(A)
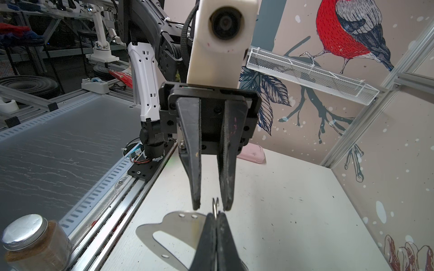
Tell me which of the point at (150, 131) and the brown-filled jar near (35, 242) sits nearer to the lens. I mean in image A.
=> The brown-filled jar near (35, 242)
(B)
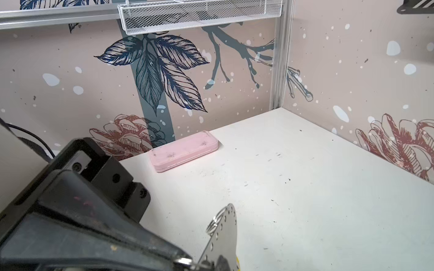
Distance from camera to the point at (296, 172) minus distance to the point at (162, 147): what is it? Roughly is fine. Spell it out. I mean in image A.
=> One hundred forty-four millimetres
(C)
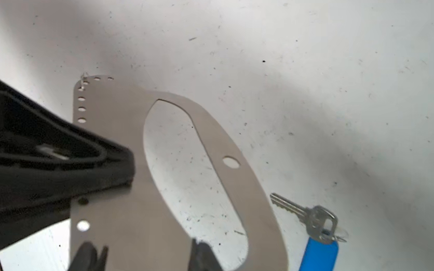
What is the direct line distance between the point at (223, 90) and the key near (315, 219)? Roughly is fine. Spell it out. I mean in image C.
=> One hundred thirty-four millimetres
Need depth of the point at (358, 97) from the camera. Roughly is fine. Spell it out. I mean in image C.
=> Three hundred sixty millimetres
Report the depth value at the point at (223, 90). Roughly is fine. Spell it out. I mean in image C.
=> Three hundred sixty-nine millimetres
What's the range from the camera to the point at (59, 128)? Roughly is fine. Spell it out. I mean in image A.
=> Five hundred forty-one millimetres
